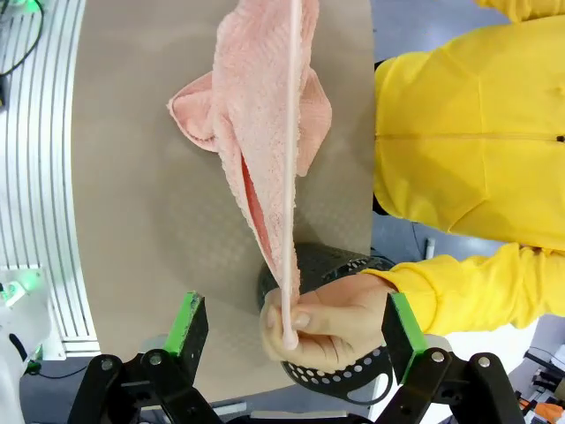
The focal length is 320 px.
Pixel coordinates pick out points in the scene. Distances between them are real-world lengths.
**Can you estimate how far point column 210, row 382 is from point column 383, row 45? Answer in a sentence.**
A string stretched from point column 383, row 45 to point column 210, row 382 would measure 185.0 cm.

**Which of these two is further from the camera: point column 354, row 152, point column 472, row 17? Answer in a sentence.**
Between point column 472, row 17 and point column 354, row 152, the one that lies farther from the camera is point column 472, row 17.

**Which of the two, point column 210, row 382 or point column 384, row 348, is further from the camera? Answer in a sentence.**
Ranking point column 210, row 382 and point column 384, row 348 by depth, the farther comes out as point column 210, row 382.

